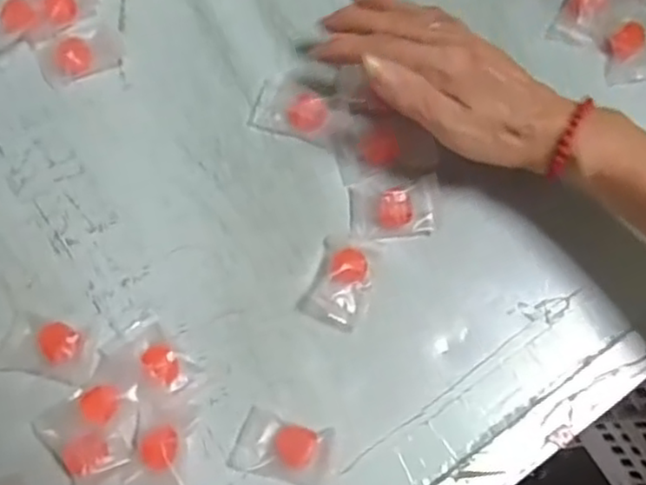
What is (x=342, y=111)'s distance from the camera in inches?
16.16

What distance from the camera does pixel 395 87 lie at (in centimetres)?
34.0

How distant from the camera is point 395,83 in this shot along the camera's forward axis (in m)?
0.340

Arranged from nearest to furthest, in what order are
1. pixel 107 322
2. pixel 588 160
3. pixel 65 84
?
pixel 588 160 → pixel 107 322 → pixel 65 84

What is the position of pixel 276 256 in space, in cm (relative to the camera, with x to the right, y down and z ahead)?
(-2.7, 0.8, 39.3)

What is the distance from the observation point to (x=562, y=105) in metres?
0.358

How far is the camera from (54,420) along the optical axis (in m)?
0.363

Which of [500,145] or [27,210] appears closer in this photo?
[500,145]

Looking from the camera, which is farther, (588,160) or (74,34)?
(74,34)

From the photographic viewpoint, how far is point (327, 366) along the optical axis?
0.375 m

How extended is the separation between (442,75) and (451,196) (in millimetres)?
76

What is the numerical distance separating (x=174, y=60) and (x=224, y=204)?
0.335 ft

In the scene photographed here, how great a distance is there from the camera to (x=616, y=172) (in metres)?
0.336

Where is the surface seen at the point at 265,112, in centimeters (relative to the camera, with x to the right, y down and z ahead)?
(-3.5, -7.9, 41.3)

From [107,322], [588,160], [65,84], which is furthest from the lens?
[65,84]

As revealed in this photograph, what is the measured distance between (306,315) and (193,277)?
2.73 inches

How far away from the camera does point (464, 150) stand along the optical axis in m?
0.357

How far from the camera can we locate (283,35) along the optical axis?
0.431 meters

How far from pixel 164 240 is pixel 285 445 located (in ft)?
0.447

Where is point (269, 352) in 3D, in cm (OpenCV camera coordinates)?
(-3.0, 6.1, 37.7)

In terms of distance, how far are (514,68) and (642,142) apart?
0.079m
